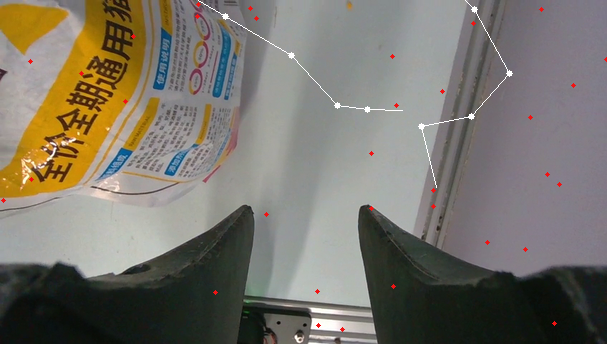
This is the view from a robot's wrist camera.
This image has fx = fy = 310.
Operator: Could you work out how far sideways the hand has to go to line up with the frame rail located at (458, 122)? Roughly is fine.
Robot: right 23 cm
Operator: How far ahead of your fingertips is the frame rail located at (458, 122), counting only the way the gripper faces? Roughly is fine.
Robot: 26 cm
